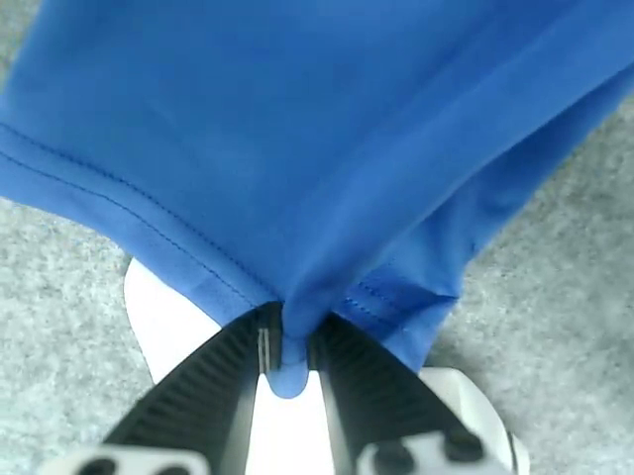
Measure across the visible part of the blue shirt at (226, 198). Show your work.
Physical size ≈ 15.4 cm
Endpoints: (10, 198), (528, 198)
Size in pixels = 528 − 10 = 518 px
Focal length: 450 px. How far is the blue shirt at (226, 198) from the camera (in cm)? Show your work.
Depth = focal length × physical size / size in pixels = 450 × 15.4 / 518 = 13.4 cm
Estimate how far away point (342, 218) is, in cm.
13.1
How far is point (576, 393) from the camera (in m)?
0.199
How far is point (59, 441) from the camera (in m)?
0.190
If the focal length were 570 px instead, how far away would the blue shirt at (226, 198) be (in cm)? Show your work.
Depth = focal length × physical size / size in pixels = 570 × 15.4 / 518 = 16.9 cm
